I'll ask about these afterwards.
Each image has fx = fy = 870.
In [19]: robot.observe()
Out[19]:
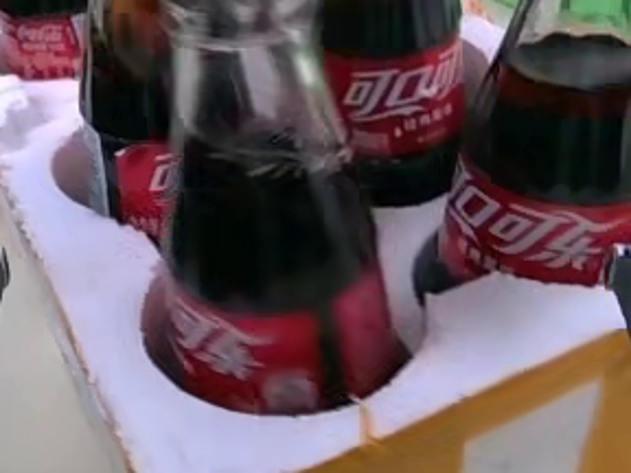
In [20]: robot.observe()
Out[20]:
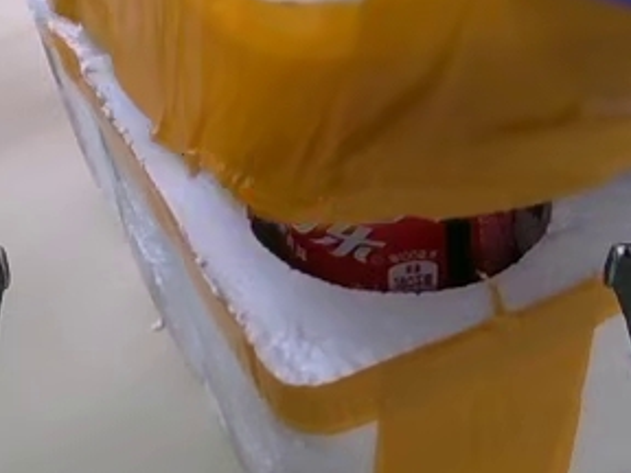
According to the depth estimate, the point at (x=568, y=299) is 16.4 centimetres from the camera.
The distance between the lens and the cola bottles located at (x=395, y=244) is 17.2 centimetres.
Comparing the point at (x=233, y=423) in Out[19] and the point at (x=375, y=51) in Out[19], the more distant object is the point at (x=375, y=51) in Out[19].
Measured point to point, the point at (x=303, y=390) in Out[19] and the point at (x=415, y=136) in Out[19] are 11.4 centimetres apart.
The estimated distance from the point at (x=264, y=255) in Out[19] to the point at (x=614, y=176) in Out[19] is 8.2 centimetres.
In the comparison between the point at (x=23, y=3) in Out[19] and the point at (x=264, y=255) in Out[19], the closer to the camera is the point at (x=264, y=255) in Out[19].
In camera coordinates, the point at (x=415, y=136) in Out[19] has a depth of 26.7 centimetres.
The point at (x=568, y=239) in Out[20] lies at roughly 17.3 centimetres from the camera.
